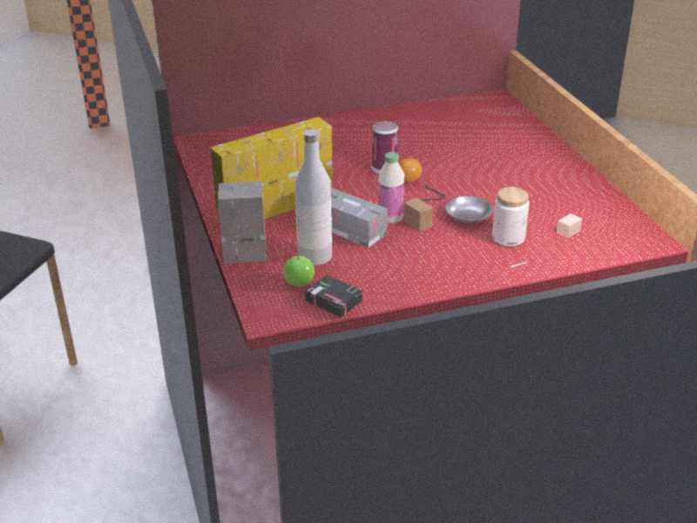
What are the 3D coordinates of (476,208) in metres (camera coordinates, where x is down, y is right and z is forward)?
(-0.125, 0.304, 2.269)

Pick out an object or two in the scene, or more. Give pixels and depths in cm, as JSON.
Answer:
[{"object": "block", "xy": [569, 226], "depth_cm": 214.7}, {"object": "jar", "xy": [510, 216], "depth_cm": 209.1}]

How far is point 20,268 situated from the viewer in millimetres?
2810

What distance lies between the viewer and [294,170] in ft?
7.31

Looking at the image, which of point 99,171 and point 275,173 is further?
point 99,171

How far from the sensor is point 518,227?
2110mm

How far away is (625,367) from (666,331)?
0.10m

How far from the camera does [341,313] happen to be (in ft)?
6.30

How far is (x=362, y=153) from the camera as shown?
252.1 cm

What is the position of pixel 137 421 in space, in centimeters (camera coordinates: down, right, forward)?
(49.1, -64.9, 292.8)

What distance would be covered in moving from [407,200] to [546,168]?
403mm

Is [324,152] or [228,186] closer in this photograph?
[228,186]

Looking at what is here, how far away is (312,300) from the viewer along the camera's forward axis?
1.96 metres

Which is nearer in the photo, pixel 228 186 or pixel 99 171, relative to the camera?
pixel 228 186

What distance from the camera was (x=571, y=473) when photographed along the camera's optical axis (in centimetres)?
194.8

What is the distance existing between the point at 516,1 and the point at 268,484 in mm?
1544

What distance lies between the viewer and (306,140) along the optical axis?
1948 mm

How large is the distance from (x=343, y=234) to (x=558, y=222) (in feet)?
1.60
